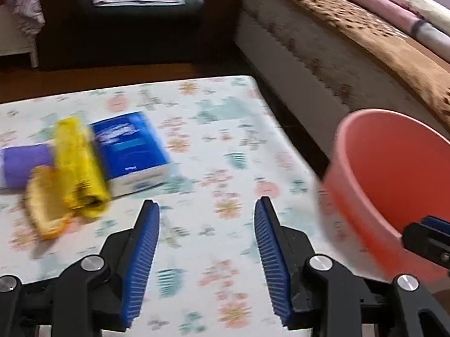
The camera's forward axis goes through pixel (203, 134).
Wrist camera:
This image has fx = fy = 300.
> Could you estimate the x, y, z coordinates of the orange peel relative to the camera? I'd like them in m, and the axes are x right, y down, z forward.
-0.126, 0.063, 0.209
> Measured from the camera, what are the coordinates of the blue tissue pack along x right, y down, z forward? Please use m.
-0.059, 0.019, 0.244
> Relative to the camera, what is the 3D location of the yellow wrapper? Give three values in m along the axes x right, y down, z forward.
-0.099, 0.032, 0.224
